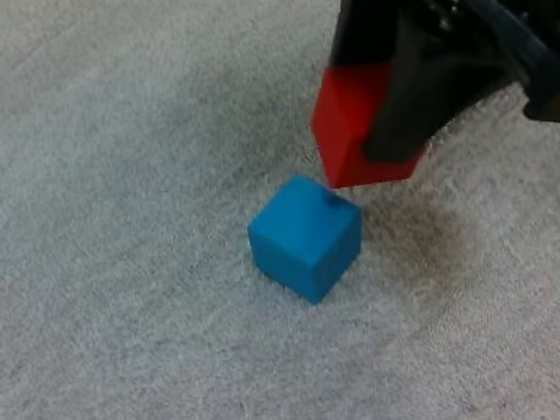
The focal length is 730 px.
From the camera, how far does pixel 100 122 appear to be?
1.493ft

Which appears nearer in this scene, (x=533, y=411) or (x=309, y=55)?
(x=533, y=411)

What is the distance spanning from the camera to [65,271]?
40.7cm

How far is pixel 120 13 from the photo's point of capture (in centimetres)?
49.7

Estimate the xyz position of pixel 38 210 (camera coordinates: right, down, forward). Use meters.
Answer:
(-0.142, 0.000, 0.430)

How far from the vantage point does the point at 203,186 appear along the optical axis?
428mm

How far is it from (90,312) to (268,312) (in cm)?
9.7

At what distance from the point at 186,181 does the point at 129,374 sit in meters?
0.119

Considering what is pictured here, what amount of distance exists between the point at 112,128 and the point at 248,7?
0.397 feet

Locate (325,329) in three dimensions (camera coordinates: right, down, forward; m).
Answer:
(0.023, 0.061, 0.370)

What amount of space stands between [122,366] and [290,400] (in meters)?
0.090

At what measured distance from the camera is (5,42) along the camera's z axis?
50.1 centimetres

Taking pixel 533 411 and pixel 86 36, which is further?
pixel 86 36

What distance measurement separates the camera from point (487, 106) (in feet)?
1.370

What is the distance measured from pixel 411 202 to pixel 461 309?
0.068 meters

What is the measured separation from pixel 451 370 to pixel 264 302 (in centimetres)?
10.2

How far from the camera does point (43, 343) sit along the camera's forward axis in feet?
1.265

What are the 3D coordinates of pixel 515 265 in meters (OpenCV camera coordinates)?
(0.118, 0.028, 0.366)

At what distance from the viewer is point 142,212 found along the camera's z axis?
0.422m

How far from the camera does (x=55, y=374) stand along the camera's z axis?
376 millimetres

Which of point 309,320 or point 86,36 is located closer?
point 309,320
